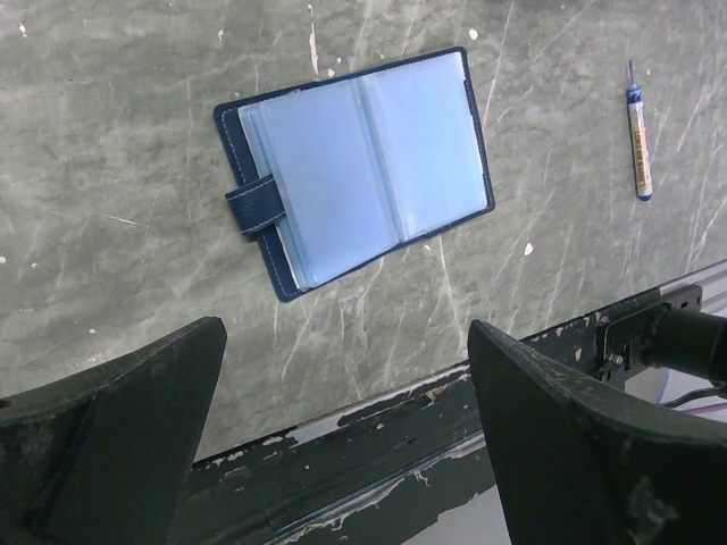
- If we only count the gripper's forward direction, how far is the card holder at (357, 165) from the fingertips? Reply in plain English.
- Roughly 118 millimeters ahead of the tips.
- is it lined up with the card holder at (357, 165) within 8 millimeters or not
(yes/no)
- No.
